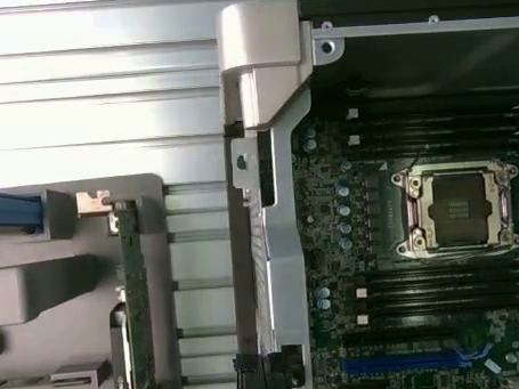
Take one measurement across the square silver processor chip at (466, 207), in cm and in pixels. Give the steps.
Actual size ~ 8.3 cm
Opposite edges: (406, 212), (510, 204)
Size in the image = sqrt((510 - 406)**2 + (212 - 204)**2) = 104 px
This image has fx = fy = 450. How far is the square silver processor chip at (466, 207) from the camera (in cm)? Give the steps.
Distance from the camera = focal length * actual size / size in the image = 450 * 8.3 / 104 = 35.9 cm
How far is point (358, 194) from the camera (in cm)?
35.5
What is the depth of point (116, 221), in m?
0.288
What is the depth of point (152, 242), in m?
0.365
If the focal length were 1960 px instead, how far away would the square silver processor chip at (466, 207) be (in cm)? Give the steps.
Distance from the camera = focal length * actual size / size in the image = 1960 * 8.3 / 104 = 156.4 cm
